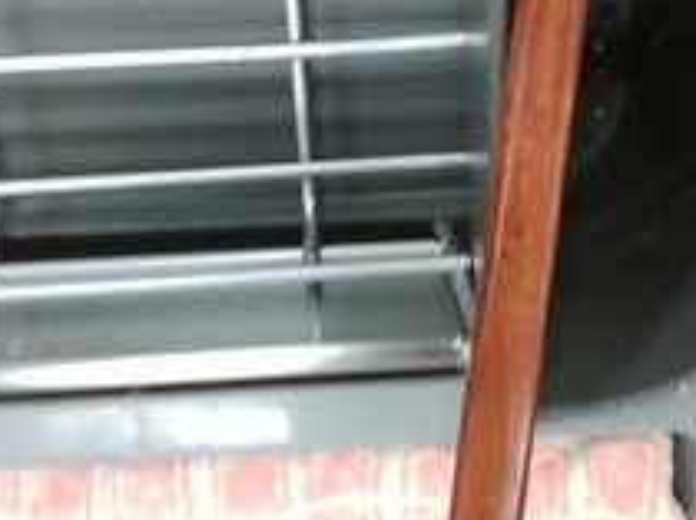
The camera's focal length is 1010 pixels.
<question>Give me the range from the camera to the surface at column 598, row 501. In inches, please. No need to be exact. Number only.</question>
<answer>9</answer>
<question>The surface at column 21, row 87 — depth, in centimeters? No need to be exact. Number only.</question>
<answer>27</answer>
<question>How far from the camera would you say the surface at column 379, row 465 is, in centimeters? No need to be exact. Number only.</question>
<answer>23</answer>
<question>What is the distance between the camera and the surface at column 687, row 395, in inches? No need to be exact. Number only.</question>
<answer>8</answer>
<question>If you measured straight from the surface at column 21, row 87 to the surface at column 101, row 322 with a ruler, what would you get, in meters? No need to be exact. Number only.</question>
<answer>0.08</answer>
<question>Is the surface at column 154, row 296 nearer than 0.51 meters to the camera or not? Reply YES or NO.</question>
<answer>YES</answer>
